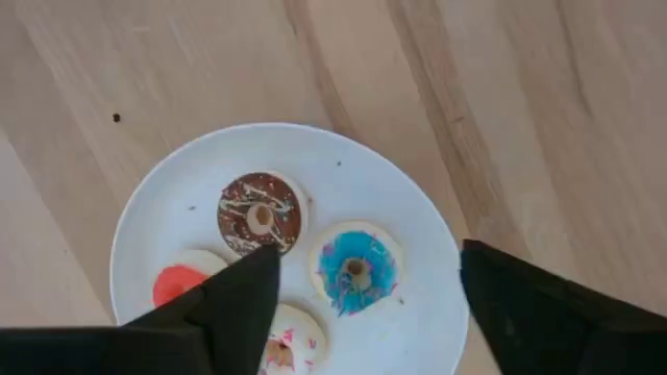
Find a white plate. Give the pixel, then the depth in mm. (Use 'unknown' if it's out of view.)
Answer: 418,225, 174 mm
